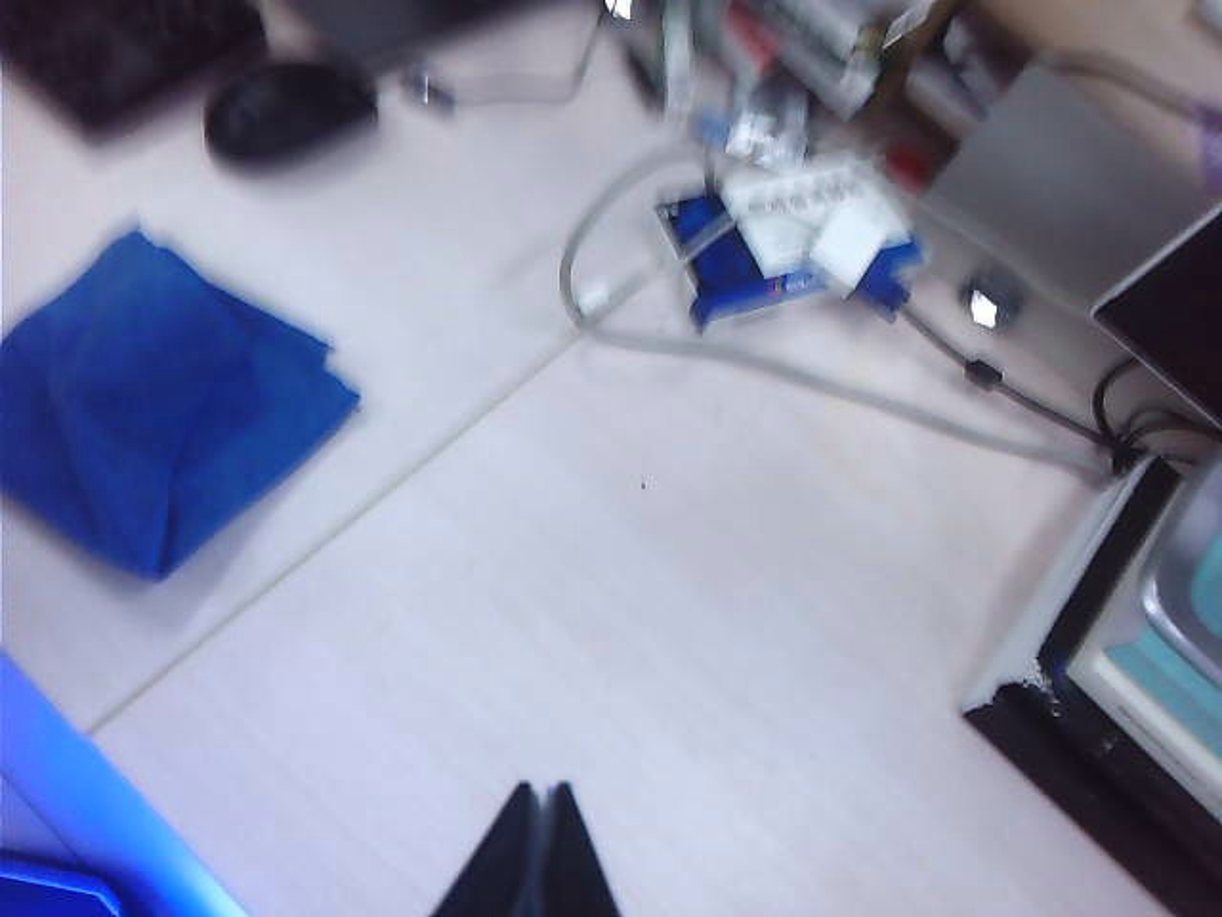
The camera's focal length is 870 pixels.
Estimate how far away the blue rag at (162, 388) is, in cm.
45.2
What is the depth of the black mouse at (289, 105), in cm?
57.7
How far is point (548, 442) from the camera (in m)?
0.523
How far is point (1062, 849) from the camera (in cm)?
49.7
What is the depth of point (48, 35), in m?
0.519
